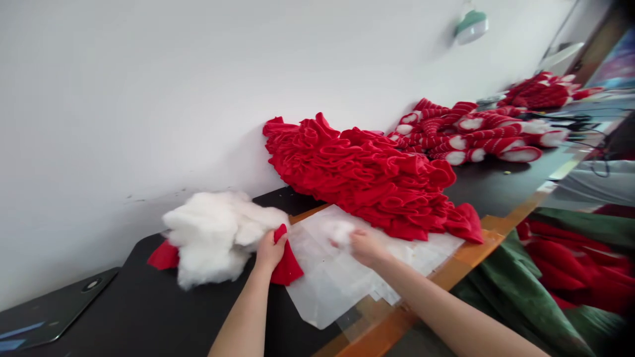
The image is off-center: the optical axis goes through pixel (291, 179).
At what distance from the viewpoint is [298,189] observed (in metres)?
0.63

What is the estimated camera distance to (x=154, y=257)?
16.39 inches

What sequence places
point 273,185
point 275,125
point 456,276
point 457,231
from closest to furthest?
point 456,276 → point 457,231 → point 275,125 → point 273,185

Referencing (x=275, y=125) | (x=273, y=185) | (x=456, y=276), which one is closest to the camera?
(x=456, y=276)

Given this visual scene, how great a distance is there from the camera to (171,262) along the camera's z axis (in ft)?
1.23

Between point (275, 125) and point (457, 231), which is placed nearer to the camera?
point (457, 231)

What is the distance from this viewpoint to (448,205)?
14.02 inches

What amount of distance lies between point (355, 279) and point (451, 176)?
14.54 inches

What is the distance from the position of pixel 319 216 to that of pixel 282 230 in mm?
143

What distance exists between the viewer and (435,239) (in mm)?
352

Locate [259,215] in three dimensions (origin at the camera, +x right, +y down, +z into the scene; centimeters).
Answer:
(-8.6, 12.9, 41.8)

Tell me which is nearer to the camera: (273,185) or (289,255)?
(289,255)

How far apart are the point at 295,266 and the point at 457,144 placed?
84.4 cm

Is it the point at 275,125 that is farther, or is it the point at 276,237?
the point at 275,125

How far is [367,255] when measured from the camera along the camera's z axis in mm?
280

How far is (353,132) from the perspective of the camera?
0.42 metres

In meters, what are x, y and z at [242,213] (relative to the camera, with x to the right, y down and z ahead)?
(-0.127, 0.117, 0.404)

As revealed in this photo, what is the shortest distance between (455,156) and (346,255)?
681mm

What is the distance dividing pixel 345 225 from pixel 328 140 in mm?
258

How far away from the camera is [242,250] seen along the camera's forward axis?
1.335 ft

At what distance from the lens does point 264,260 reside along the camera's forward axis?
0.32 meters

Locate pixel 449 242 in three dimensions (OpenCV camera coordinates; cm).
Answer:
(34.1, 18.1, 33.9)

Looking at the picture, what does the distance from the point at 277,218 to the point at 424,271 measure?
0.33m
